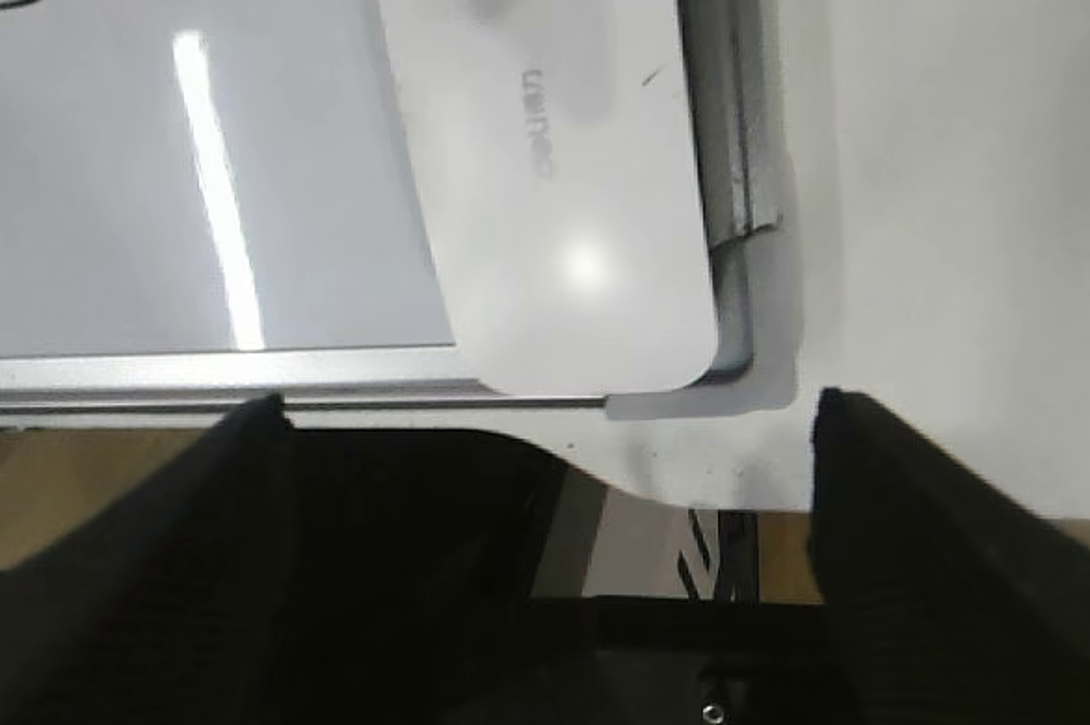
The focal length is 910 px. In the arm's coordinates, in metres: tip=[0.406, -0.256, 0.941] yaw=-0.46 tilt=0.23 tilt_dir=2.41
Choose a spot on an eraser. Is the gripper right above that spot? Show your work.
Eraser: at (553, 127)
Going straight down, the gripper lands at: (628, 236)
Gap right in the image ≈ -0.017 m
Gap up in the image ≈ 0.024 m
Image right, in the arm's axes = (cos(yaw), sin(yaw)) = (cos(-0.46), sin(-0.46)) = (0.896, -0.444)
Image up, in the arm's axes = (-sin(yaw), cos(yaw)) = (0.444, 0.896)
Move = gap right * image right + gap up * image up = -0.017 * (0.896, -0.444) + 0.024 * (0.444, 0.896) = (-0.005, 0.029) m
New position = tip + move = (0.406, -0.256) + (-0.005, 0.029) = (0.401, -0.227) m
Distance to move = sqrt((-0.005)^2 + 0.029^2) = 0.029 m
Lined up (within 0.02 m)? 0.029 >= 0.02, so no
